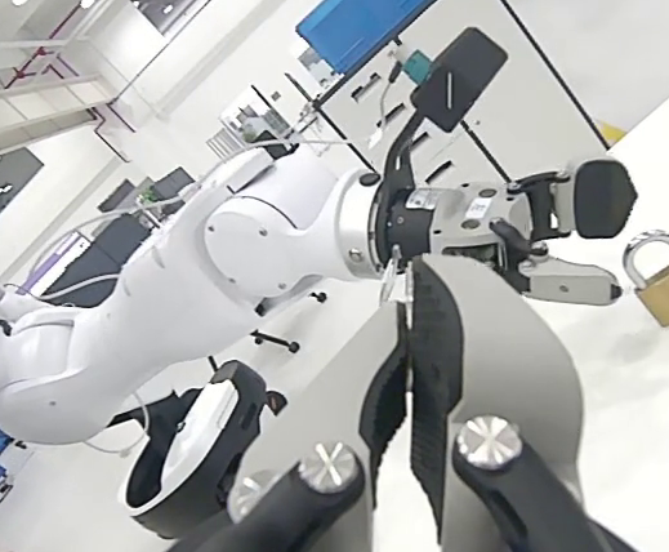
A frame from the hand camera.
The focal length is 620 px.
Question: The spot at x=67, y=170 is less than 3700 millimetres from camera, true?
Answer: No

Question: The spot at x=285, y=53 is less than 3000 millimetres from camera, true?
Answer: No

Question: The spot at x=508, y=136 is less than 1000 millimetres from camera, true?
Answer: No

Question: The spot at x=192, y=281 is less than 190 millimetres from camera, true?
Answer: No

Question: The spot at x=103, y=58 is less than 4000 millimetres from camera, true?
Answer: No

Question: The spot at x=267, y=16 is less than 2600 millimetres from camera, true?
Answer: No

